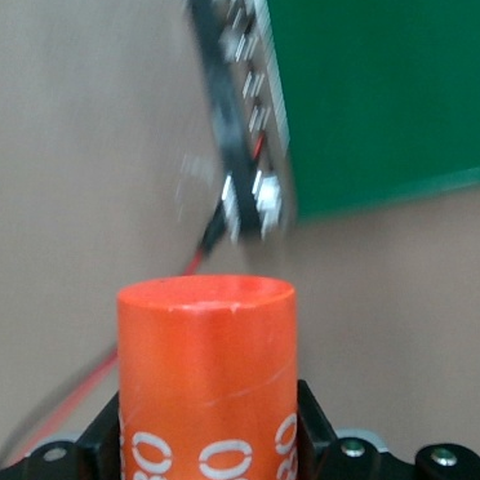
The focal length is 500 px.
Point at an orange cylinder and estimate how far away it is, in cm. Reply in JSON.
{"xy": [205, 340], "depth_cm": 10.7}
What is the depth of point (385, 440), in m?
0.290
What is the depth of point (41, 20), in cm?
24.7
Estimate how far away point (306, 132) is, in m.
0.200
